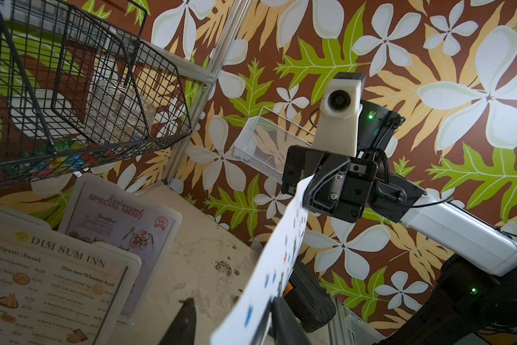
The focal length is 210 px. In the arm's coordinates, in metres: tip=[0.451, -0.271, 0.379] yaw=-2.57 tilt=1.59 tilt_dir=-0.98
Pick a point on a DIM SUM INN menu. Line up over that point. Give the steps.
DIM SUM INN menu: at (42, 287)
Going straight down, the gripper lands at: (237, 308)
Gap right in the image ~ -0.146 m
Gap up in the image ~ 0.111 m
Image right, in the arm's axes = (cos(yaw), sin(yaw)) = (cos(-2.57), sin(-2.57)) = (-0.841, -0.541)
Image up, in the arm's axes = (-sin(yaw), cos(yaw)) = (0.541, -0.841)
Move = gap right * image right + gap up * image up = -0.146 * (-0.841, -0.541) + 0.111 * (0.541, -0.841) = (0.183, -0.014) m
Target = tip + move = (0.451, -0.271) + (0.183, -0.014) = (0.634, -0.285) m
Length of the move = sqrt(0.183**2 + (-0.014)**2) = 0.184 m
Already lined up (within 0.02 m)? 0.184 >= 0.02, so no
